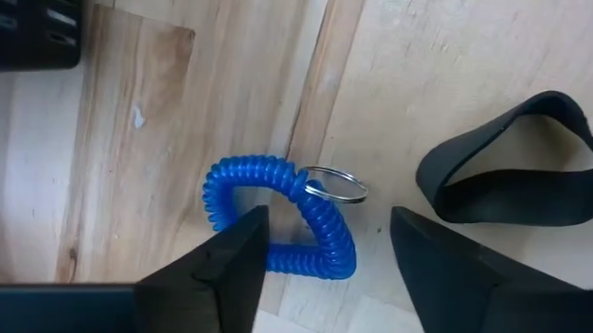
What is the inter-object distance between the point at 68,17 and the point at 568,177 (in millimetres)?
175

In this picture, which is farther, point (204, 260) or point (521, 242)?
point (521, 242)

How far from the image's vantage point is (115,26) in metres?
0.116

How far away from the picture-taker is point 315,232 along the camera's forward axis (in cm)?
9.5

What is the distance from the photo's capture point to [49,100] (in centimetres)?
12.7

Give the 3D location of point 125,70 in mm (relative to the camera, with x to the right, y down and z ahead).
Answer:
(-66, -37, 118)

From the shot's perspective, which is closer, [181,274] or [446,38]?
[181,274]

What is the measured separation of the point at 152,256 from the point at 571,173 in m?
0.154

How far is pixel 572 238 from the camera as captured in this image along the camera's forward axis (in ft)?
0.317

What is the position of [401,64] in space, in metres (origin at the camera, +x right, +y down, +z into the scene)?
(0.034, -0.033, 0.098)

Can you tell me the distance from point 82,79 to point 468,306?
0.149m

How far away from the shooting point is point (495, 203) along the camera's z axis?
0.087 m

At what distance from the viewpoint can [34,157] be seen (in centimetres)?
13.3

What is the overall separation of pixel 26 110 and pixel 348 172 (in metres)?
0.137

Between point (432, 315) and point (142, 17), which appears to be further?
point (142, 17)

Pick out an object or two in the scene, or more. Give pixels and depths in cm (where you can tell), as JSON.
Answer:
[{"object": "blue coil band", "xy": [278, 219]}, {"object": "worktop", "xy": [184, 119], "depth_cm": 11.6}]

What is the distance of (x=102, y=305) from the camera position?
0.118ft

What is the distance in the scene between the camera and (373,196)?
107 mm
